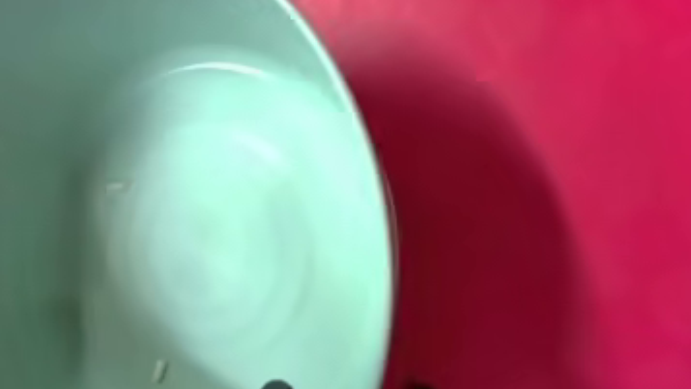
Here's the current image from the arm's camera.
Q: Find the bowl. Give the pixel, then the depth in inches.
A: column 101, row 202, 6 inches
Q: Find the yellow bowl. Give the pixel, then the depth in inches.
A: not in this picture
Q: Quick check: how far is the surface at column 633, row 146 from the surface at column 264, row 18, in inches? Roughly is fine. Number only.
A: 3
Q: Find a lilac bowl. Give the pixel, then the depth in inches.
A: no lilac bowl in view
